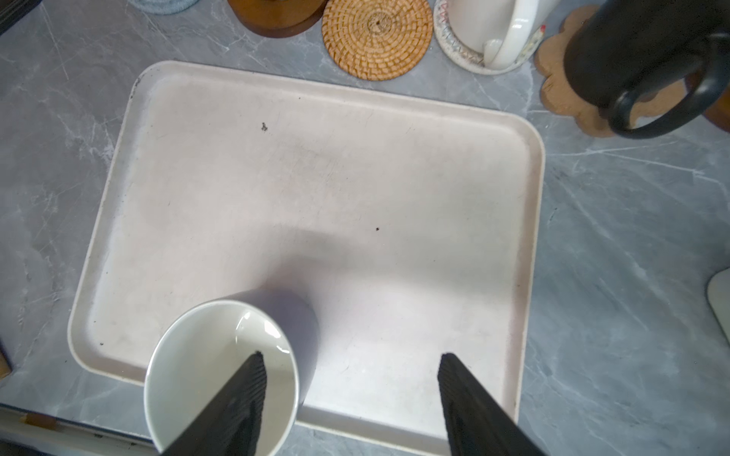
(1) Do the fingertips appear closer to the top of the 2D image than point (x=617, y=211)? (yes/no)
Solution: No.
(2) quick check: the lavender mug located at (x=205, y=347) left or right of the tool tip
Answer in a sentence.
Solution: The lateral correction needed for the lavender mug located at (x=205, y=347) is to the left.
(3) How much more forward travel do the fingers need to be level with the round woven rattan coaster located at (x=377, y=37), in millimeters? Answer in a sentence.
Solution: The round woven rattan coaster located at (x=377, y=37) lies ahead of the gripper tips, along the gripper axis, by 234 mm.
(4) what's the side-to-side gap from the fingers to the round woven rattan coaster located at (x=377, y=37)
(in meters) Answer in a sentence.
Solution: To line the gripper up with the round woven rattan coaster located at (x=377, y=37), it needs to move 0.024 m to the right.
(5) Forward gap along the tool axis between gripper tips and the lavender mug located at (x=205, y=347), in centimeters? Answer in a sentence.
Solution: Looking down the gripper's axis, the fingertips are behind the lavender mug located at (x=205, y=347) by 5.8 cm.
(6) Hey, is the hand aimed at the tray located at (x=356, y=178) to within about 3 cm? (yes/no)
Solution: yes
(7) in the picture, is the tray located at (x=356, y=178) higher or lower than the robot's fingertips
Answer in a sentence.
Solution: In the picture, the tray located at (x=356, y=178) appears higher than the robot's fingertips.
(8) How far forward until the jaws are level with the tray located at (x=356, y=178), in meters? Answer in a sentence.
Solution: The axial distance from the jaws to the tray located at (x=356, y=178) is 0.165 m.
